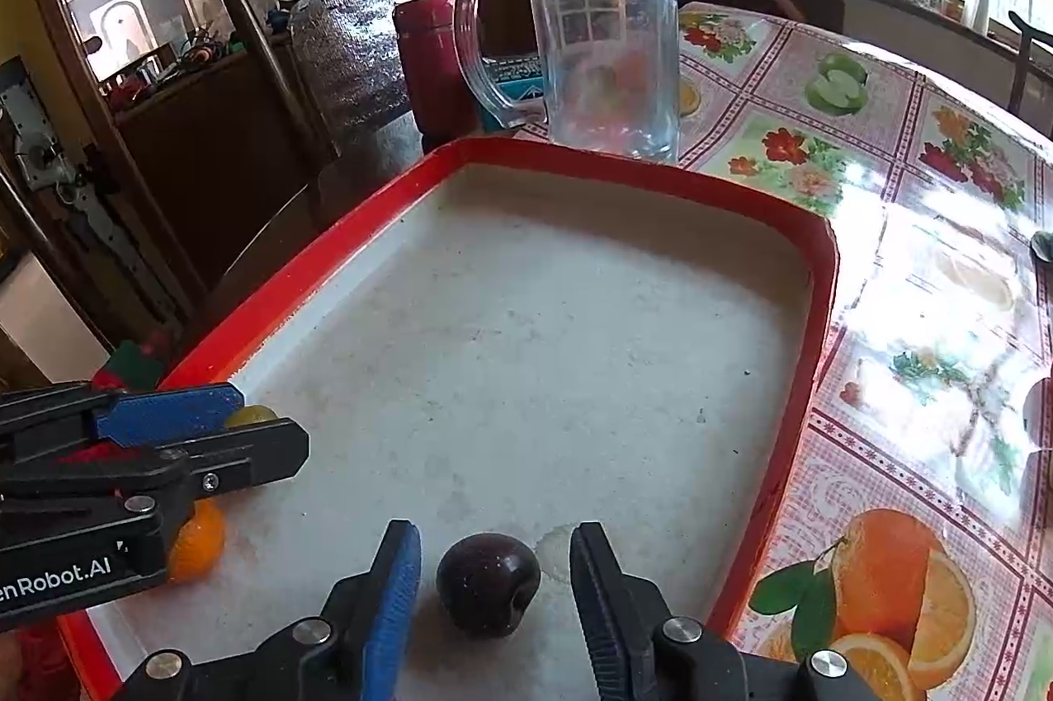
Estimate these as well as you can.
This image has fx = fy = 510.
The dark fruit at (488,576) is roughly 1in across.
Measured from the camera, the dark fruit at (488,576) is 5in away.
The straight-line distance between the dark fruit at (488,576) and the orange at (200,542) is 4in.
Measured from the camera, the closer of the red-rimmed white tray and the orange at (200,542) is the orange.
